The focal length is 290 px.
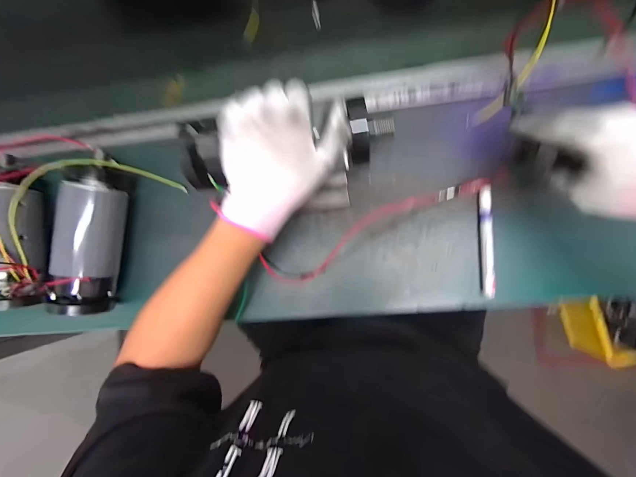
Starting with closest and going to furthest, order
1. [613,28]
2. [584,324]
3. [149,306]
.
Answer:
1. [149,306]
2. [613,28]
3. [584,324]

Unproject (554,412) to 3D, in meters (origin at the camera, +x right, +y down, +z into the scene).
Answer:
(0.835, 0.611, 0.988)

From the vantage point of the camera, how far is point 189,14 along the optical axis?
1.472ft

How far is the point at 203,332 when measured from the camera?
1.057ft

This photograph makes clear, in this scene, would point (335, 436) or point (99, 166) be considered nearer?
point (335, 436)

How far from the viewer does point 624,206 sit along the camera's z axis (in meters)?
0.227

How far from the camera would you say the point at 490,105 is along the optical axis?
1.317 ft

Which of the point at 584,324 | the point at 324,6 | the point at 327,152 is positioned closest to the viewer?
the point at 327,152

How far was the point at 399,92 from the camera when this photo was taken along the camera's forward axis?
0.415 meters

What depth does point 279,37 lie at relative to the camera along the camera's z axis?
474 millimetres

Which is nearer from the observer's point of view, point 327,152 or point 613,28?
point 327,152

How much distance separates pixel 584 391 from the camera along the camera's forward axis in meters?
0.977

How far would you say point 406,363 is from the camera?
36.5cm

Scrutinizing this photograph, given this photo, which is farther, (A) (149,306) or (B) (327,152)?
(A) (149,306)

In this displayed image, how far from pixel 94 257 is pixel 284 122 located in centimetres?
36.5

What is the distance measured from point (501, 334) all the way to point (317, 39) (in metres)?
1.096

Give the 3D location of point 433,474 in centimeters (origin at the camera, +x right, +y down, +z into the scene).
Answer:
(13.0, 26.5, 31.6)

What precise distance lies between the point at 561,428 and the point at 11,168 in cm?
163.3

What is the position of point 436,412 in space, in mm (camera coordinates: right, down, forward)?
(142, 207, 337)

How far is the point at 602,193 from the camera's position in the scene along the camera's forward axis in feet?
0.781

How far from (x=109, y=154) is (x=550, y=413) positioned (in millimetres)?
1467

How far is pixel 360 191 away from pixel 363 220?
0.139 ft

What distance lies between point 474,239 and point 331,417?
0.996ft
